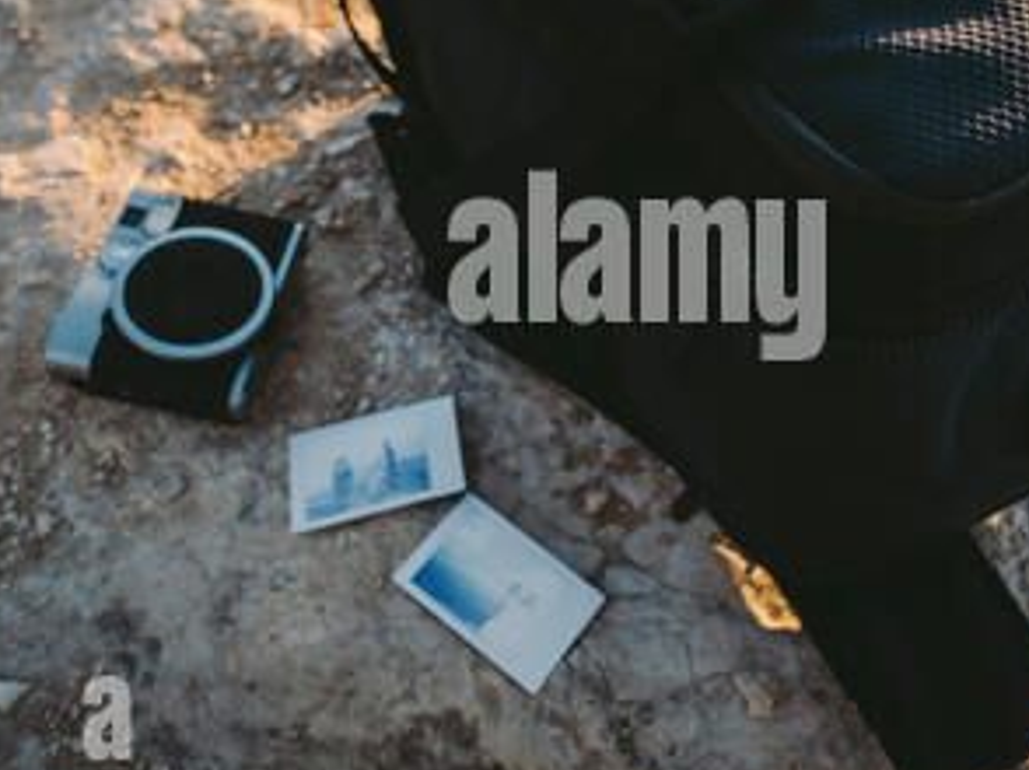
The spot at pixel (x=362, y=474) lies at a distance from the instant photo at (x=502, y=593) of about 9 cm.
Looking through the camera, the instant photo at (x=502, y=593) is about 50 cm away.
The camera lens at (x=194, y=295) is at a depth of 50 cm.
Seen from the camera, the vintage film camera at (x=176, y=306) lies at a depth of 50 cm.
